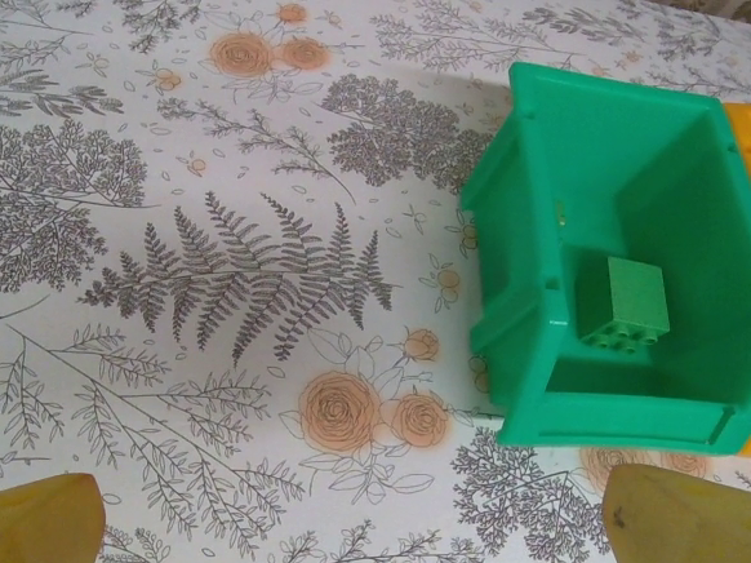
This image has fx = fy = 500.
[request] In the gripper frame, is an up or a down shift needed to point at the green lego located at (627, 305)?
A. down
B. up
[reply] A
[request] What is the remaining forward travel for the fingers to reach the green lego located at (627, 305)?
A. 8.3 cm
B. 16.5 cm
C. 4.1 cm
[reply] B
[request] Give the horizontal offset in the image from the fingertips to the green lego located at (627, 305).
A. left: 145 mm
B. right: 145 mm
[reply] B
